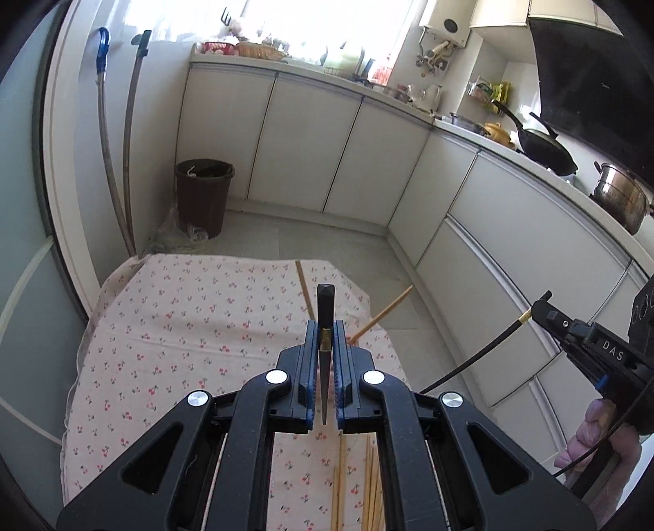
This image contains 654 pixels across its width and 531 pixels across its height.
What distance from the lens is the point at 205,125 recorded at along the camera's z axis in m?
0.90

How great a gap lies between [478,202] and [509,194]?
0.497 ft

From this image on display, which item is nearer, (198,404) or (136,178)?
(198,404)

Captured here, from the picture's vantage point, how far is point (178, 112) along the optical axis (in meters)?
0.80

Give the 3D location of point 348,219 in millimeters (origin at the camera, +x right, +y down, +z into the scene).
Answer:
(118, -263, 1384)

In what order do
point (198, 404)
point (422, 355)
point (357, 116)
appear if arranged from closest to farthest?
point (198, 404), point (422, 355), point (357, 116)

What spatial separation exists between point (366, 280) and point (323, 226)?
1.411 feet

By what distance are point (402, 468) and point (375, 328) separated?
0.52 m

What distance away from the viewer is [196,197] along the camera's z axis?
844 millimetres

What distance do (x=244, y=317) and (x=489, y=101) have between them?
5.780 ft

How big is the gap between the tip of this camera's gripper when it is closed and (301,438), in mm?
292

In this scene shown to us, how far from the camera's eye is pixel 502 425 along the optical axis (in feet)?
1.78

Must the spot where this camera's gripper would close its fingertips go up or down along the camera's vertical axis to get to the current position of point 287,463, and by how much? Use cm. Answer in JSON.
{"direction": "down", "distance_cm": 24.6}

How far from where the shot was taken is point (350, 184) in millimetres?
1237

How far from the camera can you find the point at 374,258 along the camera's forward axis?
129.8cm

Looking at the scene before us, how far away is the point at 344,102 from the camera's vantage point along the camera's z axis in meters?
0.95

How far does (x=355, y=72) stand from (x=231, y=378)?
1590 mm

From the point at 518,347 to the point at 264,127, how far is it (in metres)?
1.28

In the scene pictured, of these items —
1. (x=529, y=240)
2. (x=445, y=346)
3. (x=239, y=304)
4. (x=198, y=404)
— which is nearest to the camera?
(x=198, y=404)

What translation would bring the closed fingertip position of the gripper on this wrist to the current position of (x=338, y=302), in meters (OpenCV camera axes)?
(0.027, 0.046, 0.434)

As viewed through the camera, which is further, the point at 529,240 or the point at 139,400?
the point at 529,240

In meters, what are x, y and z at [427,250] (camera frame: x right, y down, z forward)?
(0.461, -0.074, 1.087)

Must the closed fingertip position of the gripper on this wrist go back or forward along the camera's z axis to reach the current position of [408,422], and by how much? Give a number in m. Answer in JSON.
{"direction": "back", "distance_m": 0.073}

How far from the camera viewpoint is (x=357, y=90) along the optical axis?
91.3cm

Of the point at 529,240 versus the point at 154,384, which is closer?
the point at 154,384

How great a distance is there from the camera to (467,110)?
47.19 inches

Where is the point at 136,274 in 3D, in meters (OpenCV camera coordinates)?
(-0.423, 0.017, 0.444)
